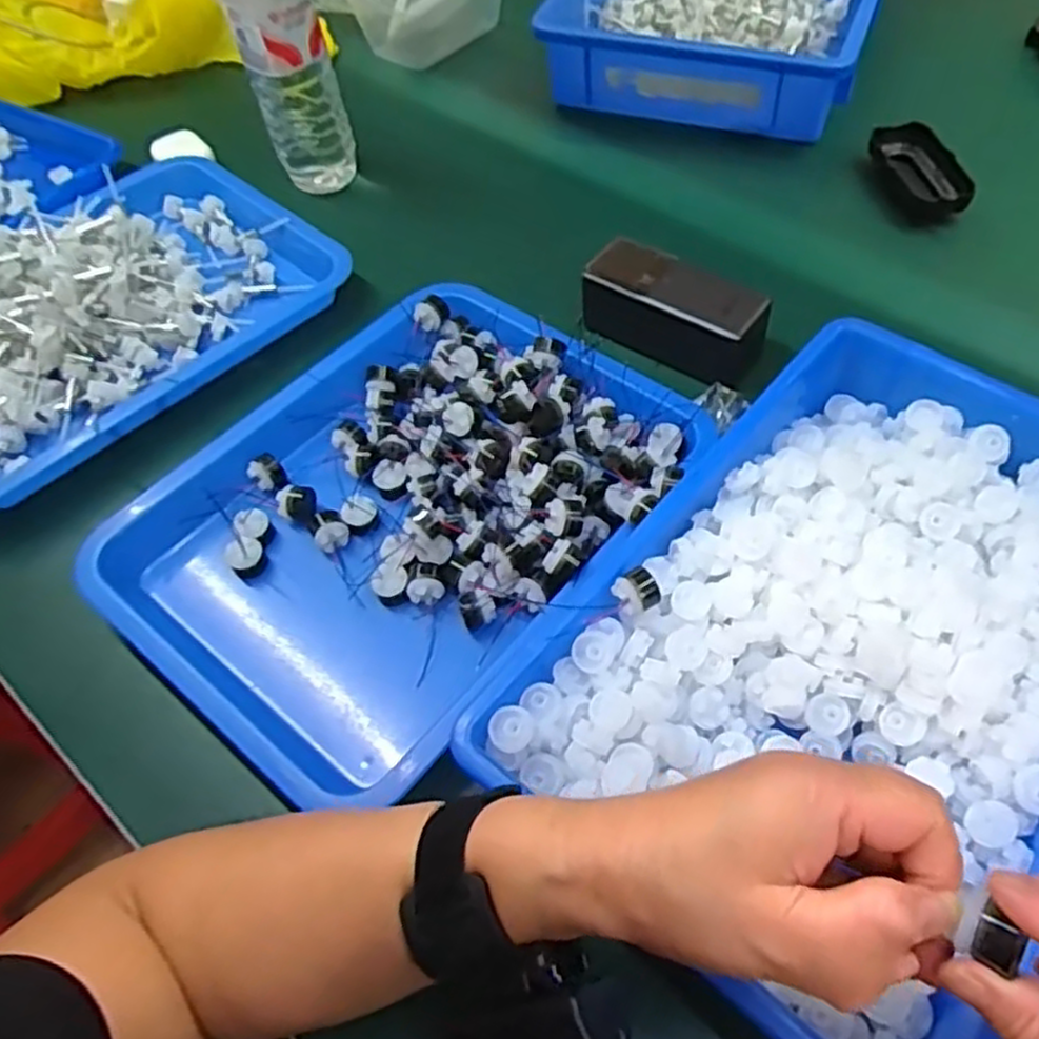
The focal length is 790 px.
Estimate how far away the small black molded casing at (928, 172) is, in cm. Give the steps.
Edges: (880, 127), (945, 222)
Physical span ≈ 9.6 cm
Span in the image = √((945 − 880)² + (222 − 127)²) = 115 px
Depth = focal length × physical span / span in the image = 790 × 9.6 / 115 = 65.9 cm
